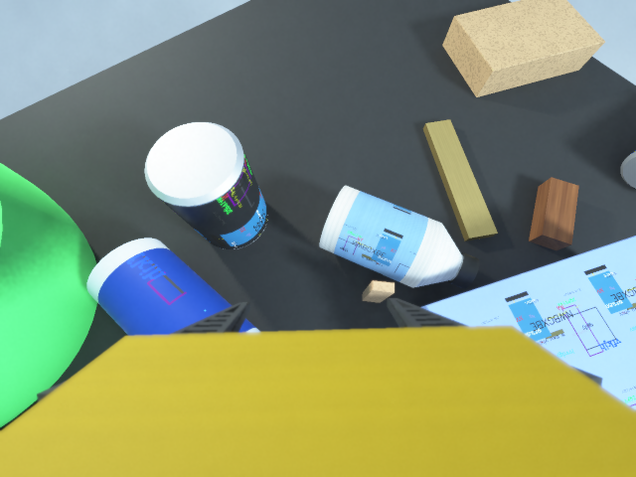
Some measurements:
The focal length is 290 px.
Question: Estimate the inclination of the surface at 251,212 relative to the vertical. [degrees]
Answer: 0 deg

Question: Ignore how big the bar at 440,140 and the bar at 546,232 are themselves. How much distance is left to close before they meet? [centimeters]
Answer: 3.7 cm

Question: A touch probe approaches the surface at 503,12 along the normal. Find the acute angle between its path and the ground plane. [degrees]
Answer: 90 deg

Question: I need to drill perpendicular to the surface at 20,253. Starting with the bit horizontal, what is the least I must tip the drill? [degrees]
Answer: 0 deg

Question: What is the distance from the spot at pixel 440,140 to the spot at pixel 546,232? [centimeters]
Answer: 14.4 cm

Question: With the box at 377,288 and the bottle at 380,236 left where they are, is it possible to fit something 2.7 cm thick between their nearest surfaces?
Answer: no

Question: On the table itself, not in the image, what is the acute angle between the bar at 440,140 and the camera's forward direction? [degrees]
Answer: 7 deg

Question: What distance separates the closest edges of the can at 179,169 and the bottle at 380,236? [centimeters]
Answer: 6.5 cm

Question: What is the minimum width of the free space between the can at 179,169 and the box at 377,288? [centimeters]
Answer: 12.1 cm

